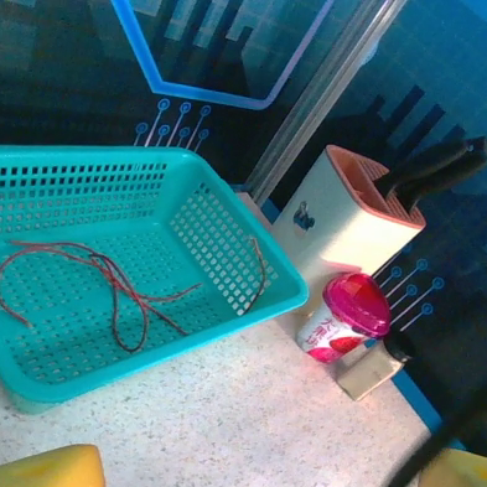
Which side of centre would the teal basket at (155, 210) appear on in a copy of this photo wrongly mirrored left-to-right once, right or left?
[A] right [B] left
A
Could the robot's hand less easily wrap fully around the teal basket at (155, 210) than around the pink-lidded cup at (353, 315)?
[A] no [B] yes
B
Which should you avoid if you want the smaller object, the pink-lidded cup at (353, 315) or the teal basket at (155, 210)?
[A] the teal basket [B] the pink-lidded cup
A
